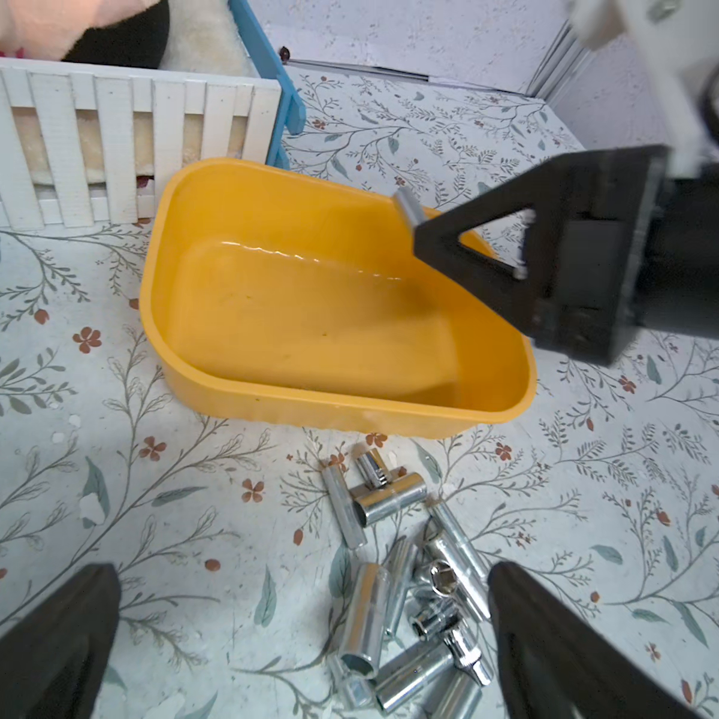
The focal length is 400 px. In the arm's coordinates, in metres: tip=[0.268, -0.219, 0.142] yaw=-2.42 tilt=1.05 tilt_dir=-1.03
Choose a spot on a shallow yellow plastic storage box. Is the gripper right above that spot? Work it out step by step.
Shallow yellow plastic storage box: pixel (301, 323)
Where the gripper would land: (234, 606)
Offset right in the image ≈ 0.030 m
Offset up in the image ≈ 0.168 m
Image right, in the arm's axes = (cos(yaw), sin(yaw)) = (cos(-2.42), sin(-2.42)) = (-0.751, -0.661)
Image up, in the arm's axes = (-sin(yaw), cos(yaw)) = (0.661, -0.751)
Move = offset right · image right + offset up · image up = 0.030 · (-0.751, -0.661) + 0.168 · (0.661, -0.751) = (0.089, -0.146) m
Goal = tip + move = (0.268, -0.219) + (0.089, -0.146) = (0.357, -0.365) m
Length of the move = √(0.089² + (-0.146)²) = 0.171 m
Lined up (within 0.02 m)? 0.171 ≥ 0.02, so no
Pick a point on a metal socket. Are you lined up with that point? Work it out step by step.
Metal socket: pixel (401, 492)
Where the gripper would land: (234, 606)
Offset right in the image ≈ 0.094 m
Offset up in the image ≈ 0.057 m
Image right, in the arm's axes = (cos(yaw), sin(yaw)) = (cos(-2.42), sin(-2.42)) = (-0.751, -0.661)
Image up, in the arm's axes = (-sin(yaw), cos(yaw)) = (0.661, -0.751)
Move = offset right · image right + offset up · image up = 0.094 · (-0.751, -0.661) + 0.057 · (0.661, -0.751) = (-0.033, -0.105) m
Goal = tip + move = (0.268, -0.219) + (-0.033, -0.105) = (0.235, -0.324) m
Length of the move = √((-0.033)² + (-0.105)²) = 0.110 m
Lined up (within 0.02 m)? 0.110 ≥ 0.02, so no
